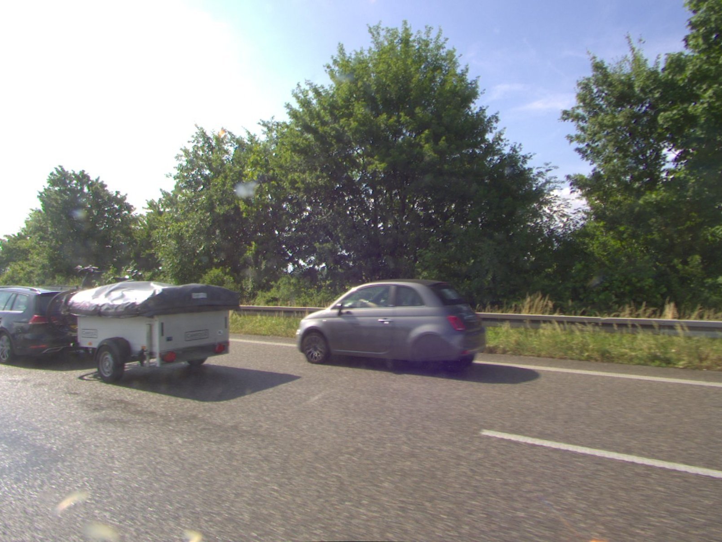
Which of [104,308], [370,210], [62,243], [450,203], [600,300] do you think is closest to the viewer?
[104,308]

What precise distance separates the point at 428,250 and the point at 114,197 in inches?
913

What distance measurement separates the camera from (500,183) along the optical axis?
1410 centimetres

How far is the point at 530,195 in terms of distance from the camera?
13.6 m

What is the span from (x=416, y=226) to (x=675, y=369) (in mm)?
9041

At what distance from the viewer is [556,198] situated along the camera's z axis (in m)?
13.2

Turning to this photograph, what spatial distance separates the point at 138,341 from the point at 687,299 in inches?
465

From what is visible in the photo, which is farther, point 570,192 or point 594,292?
point 570,192

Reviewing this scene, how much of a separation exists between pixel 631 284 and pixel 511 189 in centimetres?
441

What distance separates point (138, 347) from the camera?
250 inches

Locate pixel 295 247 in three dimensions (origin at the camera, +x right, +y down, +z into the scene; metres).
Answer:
(-3.24, -1.13, 21.82)

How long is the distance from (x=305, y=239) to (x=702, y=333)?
43.4 feet

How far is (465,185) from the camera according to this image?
1555 centimetres

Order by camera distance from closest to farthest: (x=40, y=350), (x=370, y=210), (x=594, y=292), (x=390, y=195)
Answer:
1. (x=40, y=350)
2. (x=594, y=292)
3. (x=370, y=210)
4. (x=390, y=195)

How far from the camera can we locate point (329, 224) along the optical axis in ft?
56.7

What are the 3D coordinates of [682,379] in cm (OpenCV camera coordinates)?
(503, 163, 699)

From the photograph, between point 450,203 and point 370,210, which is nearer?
point 450,203

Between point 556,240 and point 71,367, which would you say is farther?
point 556,240

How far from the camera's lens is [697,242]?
40.0 ft

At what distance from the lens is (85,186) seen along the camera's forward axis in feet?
95.5

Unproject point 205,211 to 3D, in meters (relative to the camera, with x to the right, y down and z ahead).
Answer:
(-7.44, -2.73, 21.20)

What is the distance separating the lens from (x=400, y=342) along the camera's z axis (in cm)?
716

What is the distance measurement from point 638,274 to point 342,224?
969 cm
